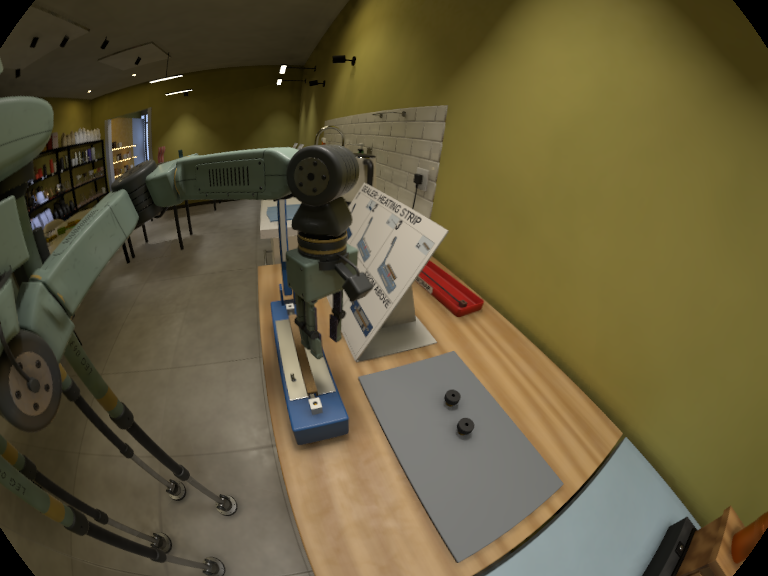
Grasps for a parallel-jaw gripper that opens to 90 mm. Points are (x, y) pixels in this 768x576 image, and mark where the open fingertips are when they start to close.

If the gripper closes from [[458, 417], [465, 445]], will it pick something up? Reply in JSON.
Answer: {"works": true}

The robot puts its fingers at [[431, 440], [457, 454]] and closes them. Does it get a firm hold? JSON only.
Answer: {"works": false, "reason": "misses"}

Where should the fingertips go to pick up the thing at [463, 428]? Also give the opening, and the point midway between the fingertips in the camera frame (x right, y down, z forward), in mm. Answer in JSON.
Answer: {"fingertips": [[450, 423], [474, 437]], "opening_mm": 48, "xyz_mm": [129, 233, 392]}

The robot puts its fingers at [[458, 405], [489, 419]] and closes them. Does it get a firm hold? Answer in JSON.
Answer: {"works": false, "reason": "finger_hits_object"}

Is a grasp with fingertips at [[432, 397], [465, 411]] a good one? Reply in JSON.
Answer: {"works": true}

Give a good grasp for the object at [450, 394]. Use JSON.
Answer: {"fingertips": [[438, 396], [462, 407]]}

